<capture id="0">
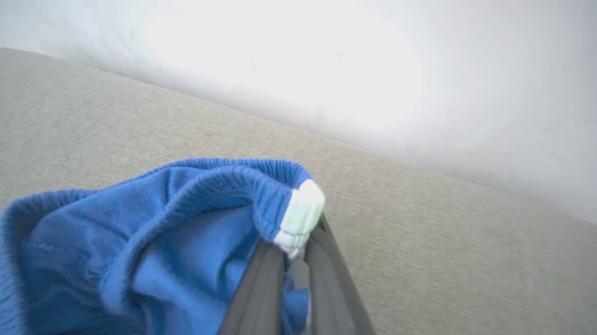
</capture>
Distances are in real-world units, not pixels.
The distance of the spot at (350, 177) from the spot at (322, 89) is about 16.1 centimetres.
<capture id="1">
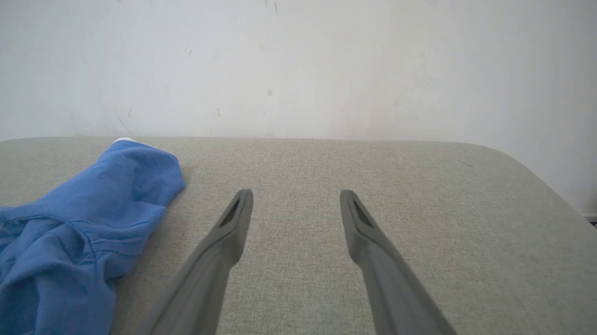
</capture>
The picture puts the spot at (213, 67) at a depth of 46.2 centimetres.
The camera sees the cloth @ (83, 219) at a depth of 15.5 centimetres.
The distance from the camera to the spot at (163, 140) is 40.4 centimetres.
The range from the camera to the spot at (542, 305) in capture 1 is 16.0 centimetres.
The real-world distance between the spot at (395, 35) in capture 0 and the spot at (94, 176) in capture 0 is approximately 31.9 centimetres.
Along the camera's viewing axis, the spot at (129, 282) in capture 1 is 17.8 centimetres out.
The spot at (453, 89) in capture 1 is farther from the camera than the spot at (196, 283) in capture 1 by 37.7 centimetres.
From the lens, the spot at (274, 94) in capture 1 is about 48.4 centimetres away.
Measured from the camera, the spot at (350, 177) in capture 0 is 22.5 centimetres away.
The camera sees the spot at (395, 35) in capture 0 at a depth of 23.7 centimetres.
